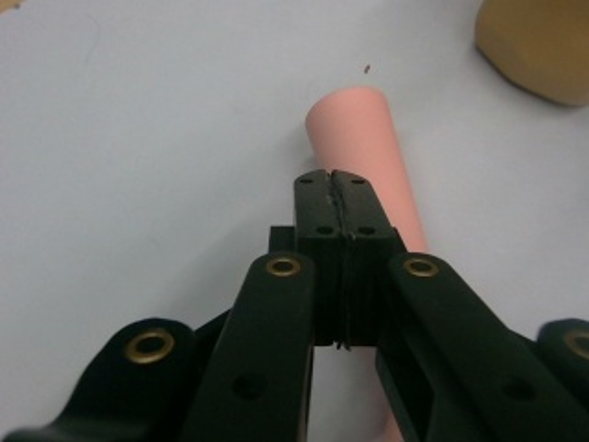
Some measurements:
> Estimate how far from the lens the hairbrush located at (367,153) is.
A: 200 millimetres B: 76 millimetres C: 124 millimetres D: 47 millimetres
C
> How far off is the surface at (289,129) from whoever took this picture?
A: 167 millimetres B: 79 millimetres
A
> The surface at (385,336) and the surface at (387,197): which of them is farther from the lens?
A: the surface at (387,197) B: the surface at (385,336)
A
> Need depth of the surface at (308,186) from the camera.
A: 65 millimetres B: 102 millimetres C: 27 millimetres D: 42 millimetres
B
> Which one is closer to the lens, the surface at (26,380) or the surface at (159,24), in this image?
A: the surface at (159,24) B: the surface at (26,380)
B
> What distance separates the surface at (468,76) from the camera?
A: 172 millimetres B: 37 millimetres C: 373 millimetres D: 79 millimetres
A
